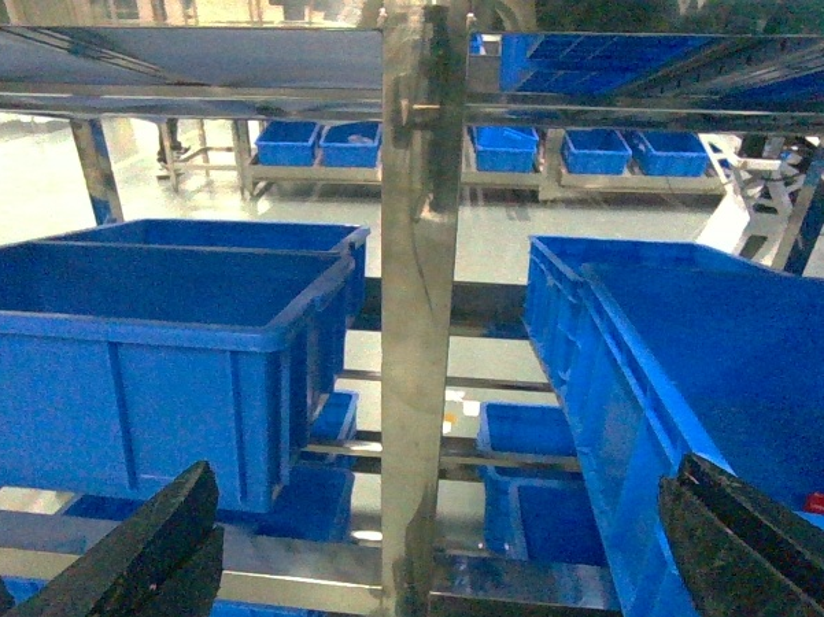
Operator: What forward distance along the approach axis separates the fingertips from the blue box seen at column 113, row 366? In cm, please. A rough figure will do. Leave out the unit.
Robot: 29
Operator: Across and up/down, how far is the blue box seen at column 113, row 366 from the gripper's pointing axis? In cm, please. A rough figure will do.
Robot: left 23 and down 17
